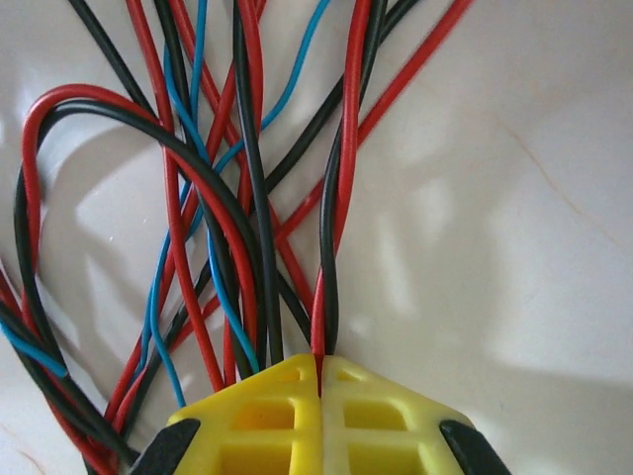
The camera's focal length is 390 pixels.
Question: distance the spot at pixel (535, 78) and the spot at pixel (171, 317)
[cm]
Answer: 11 centimetres

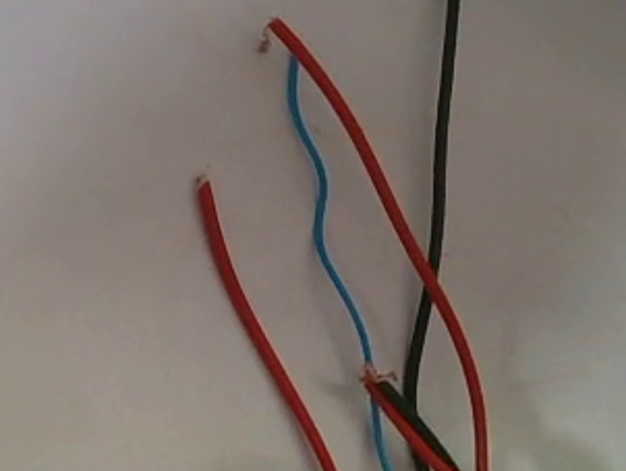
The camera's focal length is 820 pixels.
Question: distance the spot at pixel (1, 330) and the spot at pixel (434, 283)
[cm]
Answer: 11 centimetres

